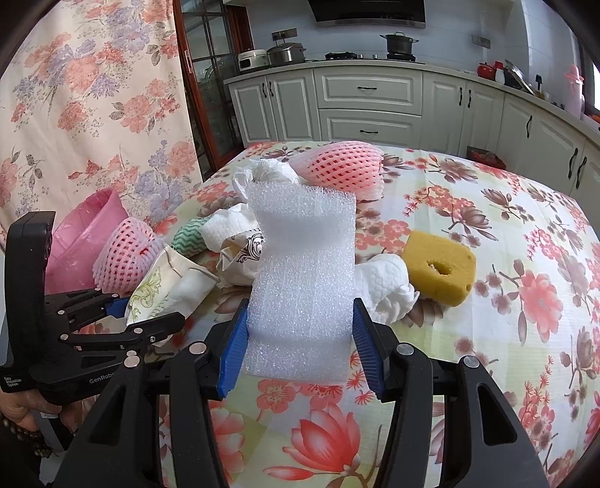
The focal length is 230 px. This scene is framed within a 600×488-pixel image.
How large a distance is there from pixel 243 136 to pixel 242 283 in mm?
2045

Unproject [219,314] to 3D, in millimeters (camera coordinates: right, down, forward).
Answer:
(-76, 61, 198)

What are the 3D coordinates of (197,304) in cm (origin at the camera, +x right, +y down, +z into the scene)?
(-9.6, 5.1, 19.2)

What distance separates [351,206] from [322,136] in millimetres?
1743

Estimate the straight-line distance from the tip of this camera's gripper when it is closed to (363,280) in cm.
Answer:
4.4

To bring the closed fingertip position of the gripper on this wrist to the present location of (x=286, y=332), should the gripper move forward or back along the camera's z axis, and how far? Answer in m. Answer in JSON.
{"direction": "back", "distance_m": 0.029}

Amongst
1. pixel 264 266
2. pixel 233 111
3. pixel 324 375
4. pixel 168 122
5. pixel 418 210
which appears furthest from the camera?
pixel 233 111

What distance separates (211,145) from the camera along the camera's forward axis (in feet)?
5.83

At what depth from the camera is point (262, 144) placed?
48.6 centimetres

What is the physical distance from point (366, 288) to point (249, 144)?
2097 mm

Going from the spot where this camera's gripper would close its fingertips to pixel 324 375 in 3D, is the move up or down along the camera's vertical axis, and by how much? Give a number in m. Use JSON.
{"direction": "down", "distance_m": 0.020}

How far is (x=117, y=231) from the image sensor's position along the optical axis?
0.20 metres

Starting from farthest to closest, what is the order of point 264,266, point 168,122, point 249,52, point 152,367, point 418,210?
1. point 249,52
2. point 168,122
3. point 418,210
4. point 264,266
5. point 152,367

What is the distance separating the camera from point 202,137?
1704 millimetres

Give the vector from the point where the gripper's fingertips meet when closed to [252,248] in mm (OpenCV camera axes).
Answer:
(-37, -36, 35)

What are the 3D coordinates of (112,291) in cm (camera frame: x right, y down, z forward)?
(-22.1, 5.1, 19.9)

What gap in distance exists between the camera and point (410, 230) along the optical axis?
9.23 inches

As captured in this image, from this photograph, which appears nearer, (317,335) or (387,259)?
(317,335)

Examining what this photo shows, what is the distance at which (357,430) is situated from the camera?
0.12m

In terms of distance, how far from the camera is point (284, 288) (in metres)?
0.11

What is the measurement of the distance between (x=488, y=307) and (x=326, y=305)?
16.8cm

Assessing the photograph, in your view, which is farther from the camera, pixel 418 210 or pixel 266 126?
pixel 266 126

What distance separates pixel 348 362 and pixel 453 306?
11.8cm

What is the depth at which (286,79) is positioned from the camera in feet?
4.49

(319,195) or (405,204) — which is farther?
(405,204)

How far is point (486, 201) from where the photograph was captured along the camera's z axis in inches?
9.93

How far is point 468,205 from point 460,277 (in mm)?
166
